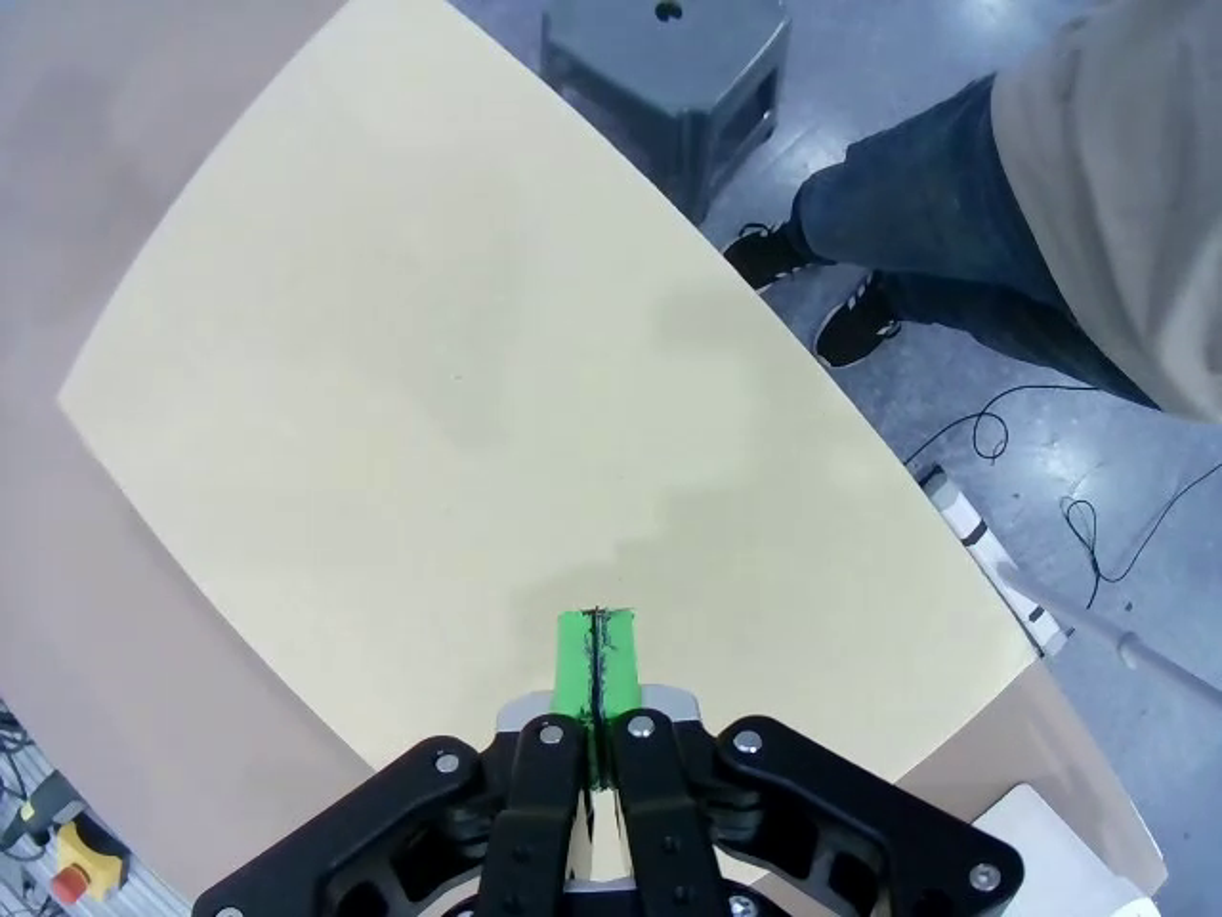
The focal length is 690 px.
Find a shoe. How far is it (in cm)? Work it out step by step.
Pixel: (854, 329)
Edges: (836, 307), (876, 349)
Size in the image = sqrt((876 - 836)^2 + (349 - 307)^2) = 58 px
Physical size ≈ 9.7 cm
Distance = focal length * physical size / size in the image = 690 * 9.7 / 58 = 115.4 cm
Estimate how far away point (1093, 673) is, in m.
1.198
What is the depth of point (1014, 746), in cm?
34.7
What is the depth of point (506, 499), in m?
0.211
